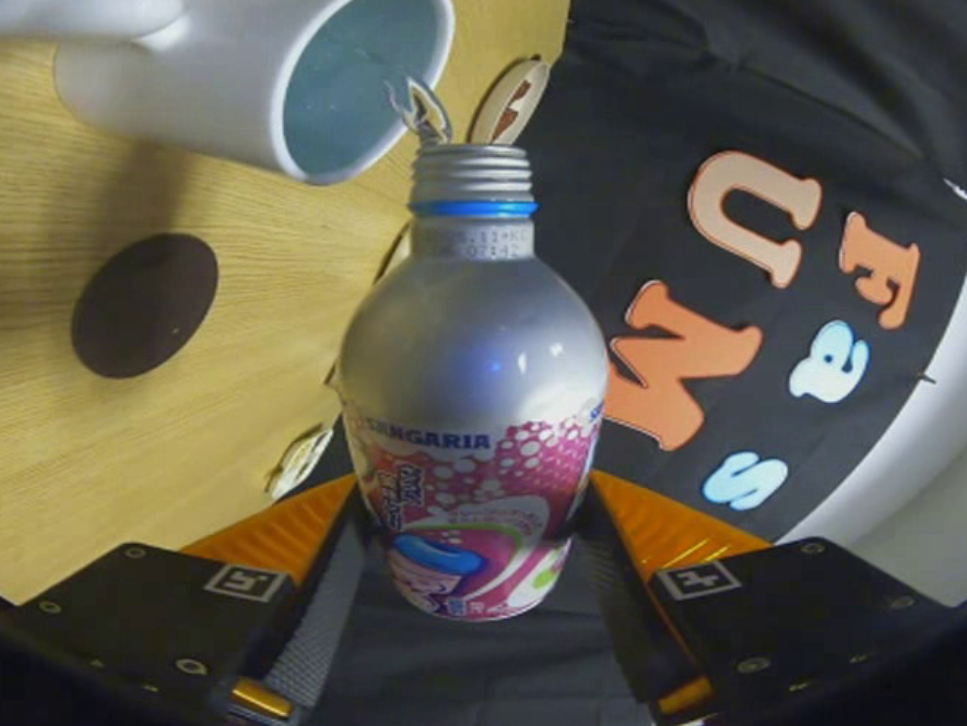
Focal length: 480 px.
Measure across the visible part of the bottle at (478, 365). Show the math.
Real span ≈ 5.9 cm
Endpoints: (347, 329), (603, 400)
Apparent span = √((603 - 347)² + (400 - 329)²) = 266 px
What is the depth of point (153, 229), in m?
0.202
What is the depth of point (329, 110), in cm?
14.7
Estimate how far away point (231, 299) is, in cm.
31.2
